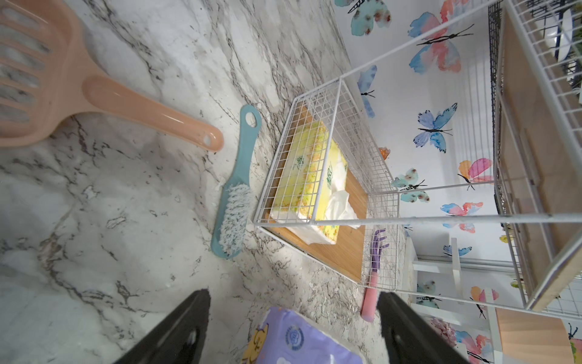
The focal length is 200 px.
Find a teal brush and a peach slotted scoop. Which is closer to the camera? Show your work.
Teal brush: pixel (227, 241), depth ≈ 19.2 cm
Peach slotted scoop: pixel (71, 87), depth ≈ 12.0 cm
Depths: 12.0 < 19.2
Answer: peach slotted scoop
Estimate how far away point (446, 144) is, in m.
0.60
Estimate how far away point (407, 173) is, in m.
0.71
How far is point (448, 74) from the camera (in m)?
0.50
